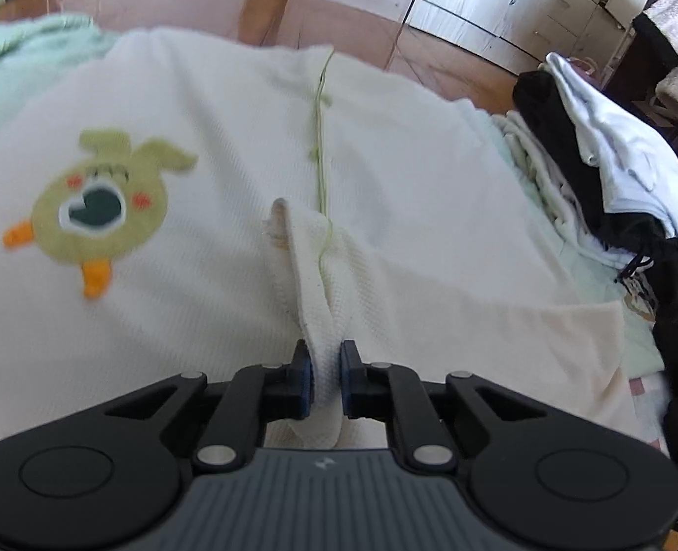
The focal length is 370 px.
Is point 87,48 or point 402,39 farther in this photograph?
point 402,39

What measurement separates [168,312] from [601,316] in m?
0.351

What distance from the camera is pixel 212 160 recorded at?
0.265m

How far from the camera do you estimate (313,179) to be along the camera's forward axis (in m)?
0.292

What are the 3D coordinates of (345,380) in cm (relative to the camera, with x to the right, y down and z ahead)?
(0.2, 3.2, 10.9)

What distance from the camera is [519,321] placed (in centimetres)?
26.5

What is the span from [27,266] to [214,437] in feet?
0.612

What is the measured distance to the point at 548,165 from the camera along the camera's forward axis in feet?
1.510

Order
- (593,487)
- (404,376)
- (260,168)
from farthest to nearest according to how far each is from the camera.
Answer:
(260,168) > (404,376) > (593,487)

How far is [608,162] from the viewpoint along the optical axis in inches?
13.79

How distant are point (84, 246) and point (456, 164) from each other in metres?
0.383

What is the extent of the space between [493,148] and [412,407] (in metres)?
0.482

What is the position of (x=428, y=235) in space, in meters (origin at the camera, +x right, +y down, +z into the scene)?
(0.074, -0.033, 0.300)

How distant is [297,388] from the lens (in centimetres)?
10.0

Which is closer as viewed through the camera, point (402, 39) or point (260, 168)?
point (260, 168)

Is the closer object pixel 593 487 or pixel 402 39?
pixel 593 487

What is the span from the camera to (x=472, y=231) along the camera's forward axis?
1.083 ft

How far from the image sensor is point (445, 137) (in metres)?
0.436

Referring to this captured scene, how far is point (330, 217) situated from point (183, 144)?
0.134 m

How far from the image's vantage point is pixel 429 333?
232mm

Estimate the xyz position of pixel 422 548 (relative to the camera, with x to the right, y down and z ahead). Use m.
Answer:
(0.013, 0.040, 0.041)

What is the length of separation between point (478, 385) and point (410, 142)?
1.145ft

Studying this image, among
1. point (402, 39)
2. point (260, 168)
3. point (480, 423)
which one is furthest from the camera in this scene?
point (402, 39)
